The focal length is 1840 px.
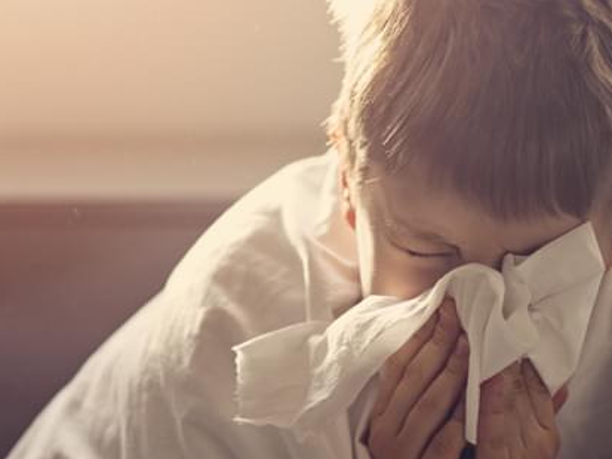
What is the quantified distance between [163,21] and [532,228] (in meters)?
0.90

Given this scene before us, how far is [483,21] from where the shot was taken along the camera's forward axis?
1.03 metres

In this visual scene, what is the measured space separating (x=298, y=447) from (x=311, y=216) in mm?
193

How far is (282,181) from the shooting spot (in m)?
1.22

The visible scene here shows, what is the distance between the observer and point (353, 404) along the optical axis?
3.56 feet

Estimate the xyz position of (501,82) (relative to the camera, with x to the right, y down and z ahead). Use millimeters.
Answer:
(107, -81, 1015)

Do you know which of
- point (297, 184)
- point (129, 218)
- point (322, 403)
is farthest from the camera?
point (129, 218)

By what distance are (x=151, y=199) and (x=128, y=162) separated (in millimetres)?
198

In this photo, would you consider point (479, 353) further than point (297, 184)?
No

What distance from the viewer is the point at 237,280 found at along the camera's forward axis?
3.69ft

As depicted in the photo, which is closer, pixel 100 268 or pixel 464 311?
pixel 464 311

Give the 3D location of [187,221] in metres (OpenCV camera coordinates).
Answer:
(-0.11, -0.01, 1.63)

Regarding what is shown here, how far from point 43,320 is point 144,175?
0.17 m

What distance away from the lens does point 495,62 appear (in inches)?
40.1

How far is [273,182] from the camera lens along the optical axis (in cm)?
123

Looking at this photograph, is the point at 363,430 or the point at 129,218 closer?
the point at 363,430

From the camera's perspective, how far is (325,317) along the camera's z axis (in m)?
1.09

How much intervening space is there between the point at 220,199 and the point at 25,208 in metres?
0.17

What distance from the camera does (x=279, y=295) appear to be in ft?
3.65

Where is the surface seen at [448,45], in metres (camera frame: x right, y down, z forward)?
(0.08, -0.10, 1.03)

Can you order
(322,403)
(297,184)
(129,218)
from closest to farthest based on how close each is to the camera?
(322,403) → (297,184) → (129,218)

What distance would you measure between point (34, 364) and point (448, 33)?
2.51ft

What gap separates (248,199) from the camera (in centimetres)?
121
